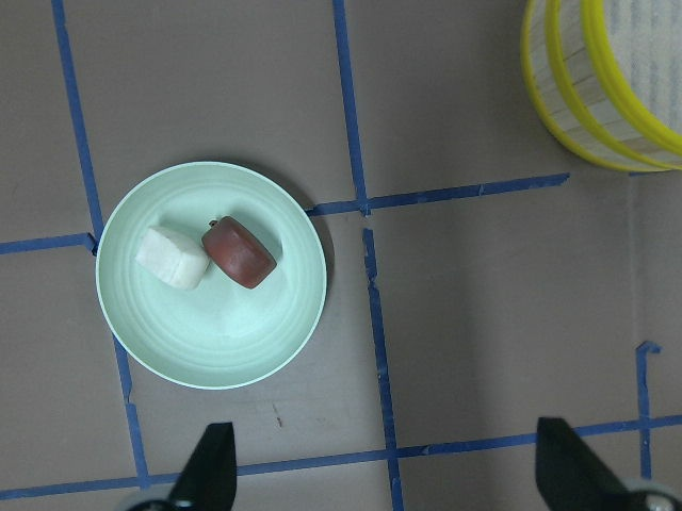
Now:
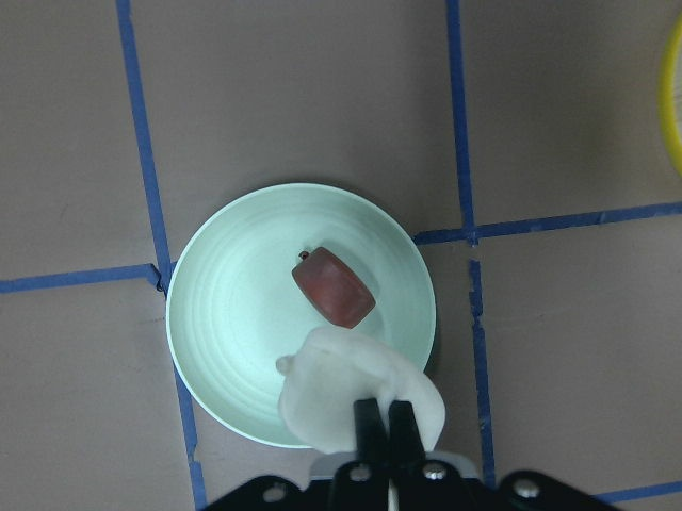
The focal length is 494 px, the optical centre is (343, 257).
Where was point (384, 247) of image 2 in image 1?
[284, 217]
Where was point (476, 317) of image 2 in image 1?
[371, 279]
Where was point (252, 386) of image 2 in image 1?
[175, 338]
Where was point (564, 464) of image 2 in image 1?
[455, 411]
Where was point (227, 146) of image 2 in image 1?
[149, 131]
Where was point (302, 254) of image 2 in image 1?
[211, 223]
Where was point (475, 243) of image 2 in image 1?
[368, 213]
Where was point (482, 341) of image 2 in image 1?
[376, 300]
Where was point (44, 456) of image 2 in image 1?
[4, 397]
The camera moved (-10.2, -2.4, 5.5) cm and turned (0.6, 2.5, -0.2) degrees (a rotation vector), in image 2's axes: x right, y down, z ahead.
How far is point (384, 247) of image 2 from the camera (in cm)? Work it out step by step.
Match in image 1: (284, 217)
Lens distortion: small
Corrected for the turn = (284, 217) rotated by (-0.6, -2.5, 0.2) degrees = (262, 222)
Disparity in x = 262 - 384 = -122 px
Pixels from centre = 262 - 343 = -81 px
Depth = (focal length × move right - pixels from centre × move ahead) / disparity = (494 × (-10.2) - (-81) × 5.5) / (-122) = (-5038.8 - (-445.5)) / (-122) = -4593.3 / (-122) = 37.6 cm
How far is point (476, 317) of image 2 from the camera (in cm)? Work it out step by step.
Match in image 1: (371, 279)
Lens distortion: small
Corrected for the turn = (371, 279) rotated by (-0.6, -2.5, 0.2) degrees = (349, 284)
Disparity in x = 349 - 476 = -127 px
Pixels from centre = 349 - 343 = 6 px
Depth = (focal length × move right - pixels from centre × move ahead) / disparity = (494 × (-10.2) - 6 × 5.5) / (-127) = (-5038.8 - 33) / (-127) = -5071.8 / (-127) = 39.9 cm
